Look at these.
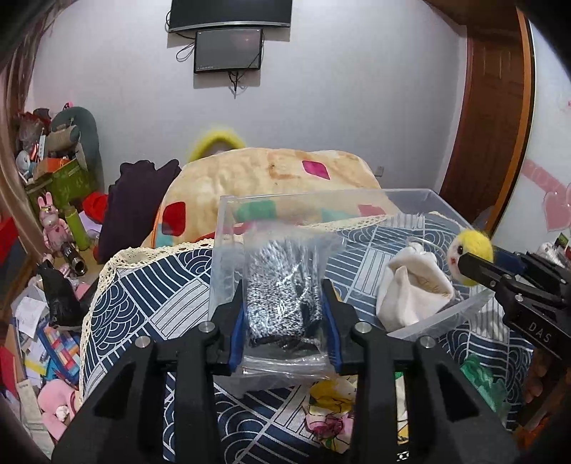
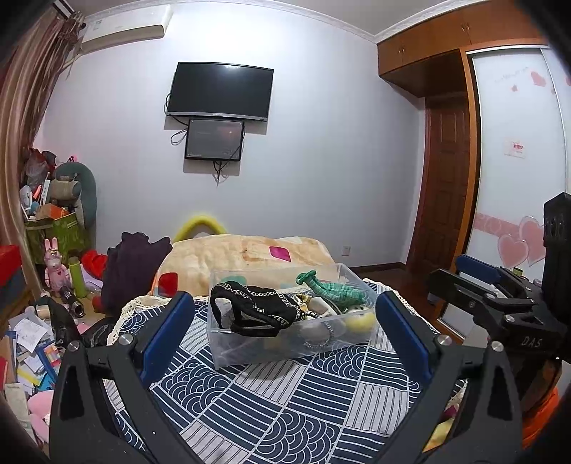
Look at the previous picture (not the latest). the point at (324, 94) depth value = 1.27 m
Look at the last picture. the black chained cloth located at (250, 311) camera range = 0.22 m
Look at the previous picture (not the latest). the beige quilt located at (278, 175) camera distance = 0.62 m
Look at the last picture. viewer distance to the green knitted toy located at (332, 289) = 0.33 m
